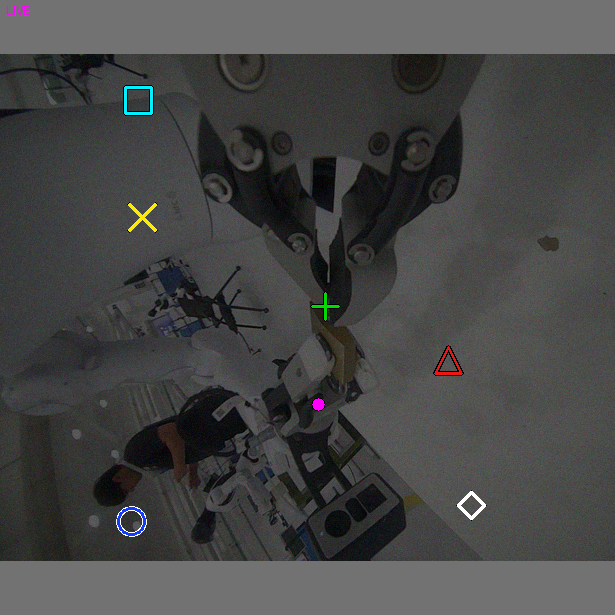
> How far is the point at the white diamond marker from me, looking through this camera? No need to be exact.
37 centimetres
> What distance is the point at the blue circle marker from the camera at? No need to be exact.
350 centimetres
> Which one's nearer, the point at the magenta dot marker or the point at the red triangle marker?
the point at the magenta dot marker
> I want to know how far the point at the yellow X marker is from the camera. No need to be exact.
28 centimetres
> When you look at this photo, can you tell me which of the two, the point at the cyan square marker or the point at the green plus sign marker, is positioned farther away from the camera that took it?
the point at the cyan square marker
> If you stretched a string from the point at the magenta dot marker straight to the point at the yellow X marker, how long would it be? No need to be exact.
31 centimetres
